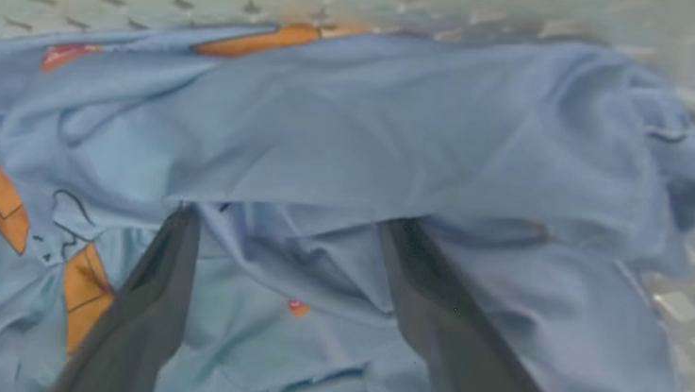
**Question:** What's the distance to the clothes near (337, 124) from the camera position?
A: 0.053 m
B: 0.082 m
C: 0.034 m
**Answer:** B

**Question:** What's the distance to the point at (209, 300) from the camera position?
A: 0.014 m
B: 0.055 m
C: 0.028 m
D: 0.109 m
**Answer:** D

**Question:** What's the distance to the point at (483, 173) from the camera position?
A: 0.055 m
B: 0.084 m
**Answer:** B

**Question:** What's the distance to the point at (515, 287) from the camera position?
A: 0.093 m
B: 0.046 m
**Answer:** A

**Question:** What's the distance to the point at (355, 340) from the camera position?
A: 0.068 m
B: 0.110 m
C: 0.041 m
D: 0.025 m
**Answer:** B

